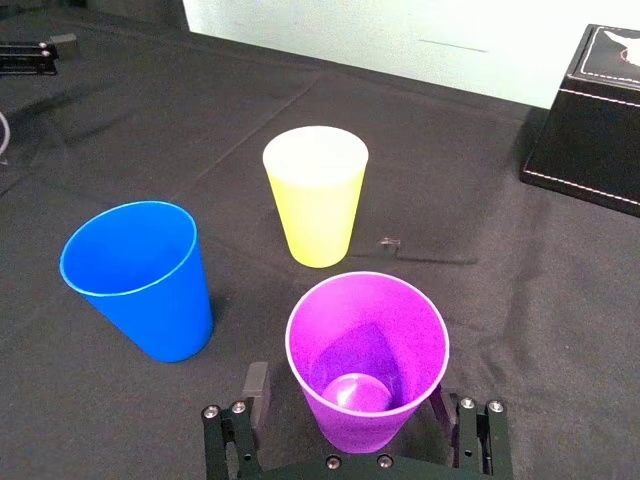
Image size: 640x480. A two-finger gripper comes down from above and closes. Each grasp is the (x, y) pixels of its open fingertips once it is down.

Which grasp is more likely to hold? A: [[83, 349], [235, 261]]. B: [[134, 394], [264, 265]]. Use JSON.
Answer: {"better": "A", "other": "slips"}

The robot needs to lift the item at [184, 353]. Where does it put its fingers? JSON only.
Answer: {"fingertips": [[68, 322], [222, 246]]}

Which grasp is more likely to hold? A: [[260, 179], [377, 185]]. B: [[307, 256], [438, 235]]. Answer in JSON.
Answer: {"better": "A", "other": "misses"}

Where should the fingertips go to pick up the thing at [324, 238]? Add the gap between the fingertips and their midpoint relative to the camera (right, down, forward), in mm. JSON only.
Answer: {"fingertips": [[253, 193], [380, 189]], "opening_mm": 84, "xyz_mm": [-5, -36, 258]}

